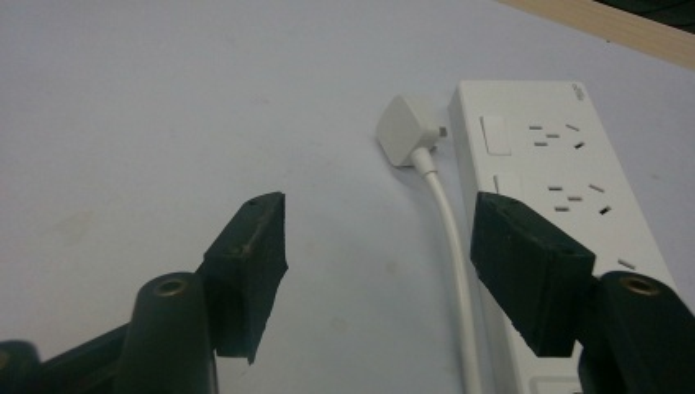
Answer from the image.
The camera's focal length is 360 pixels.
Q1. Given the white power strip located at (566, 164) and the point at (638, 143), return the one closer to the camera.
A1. the white power strip located at (566, 164)

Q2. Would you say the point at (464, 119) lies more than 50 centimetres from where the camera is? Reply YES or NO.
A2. NO

